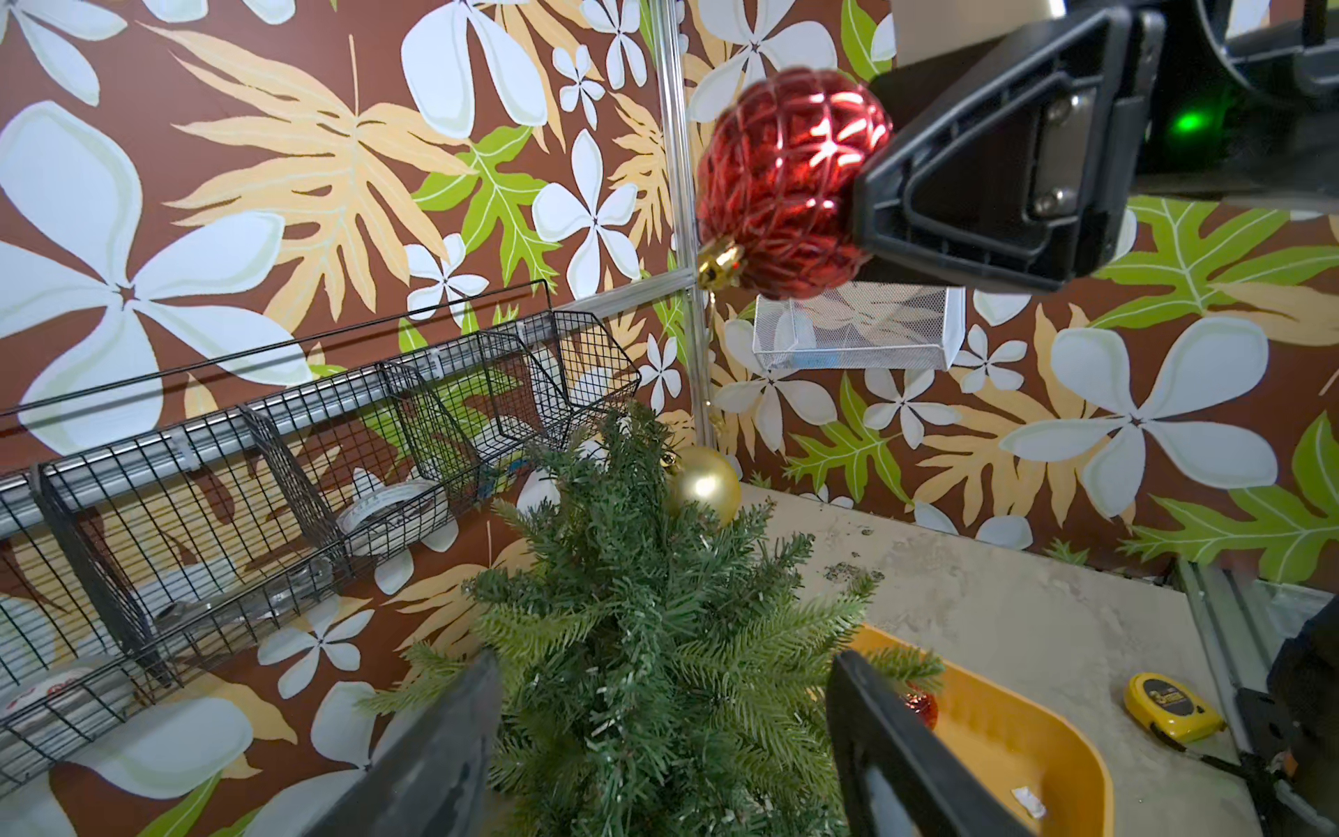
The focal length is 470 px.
the faceted red ornament at [786, 181] breadth ... 0.040 m
more remote of the gold ornament at [706, 481] and the faceted red ornament at [786, 181] ... the gold ornament
real distance the faceted red ornament at [786, 181] to the gold ornament at [706, 481] ... 0.201 m
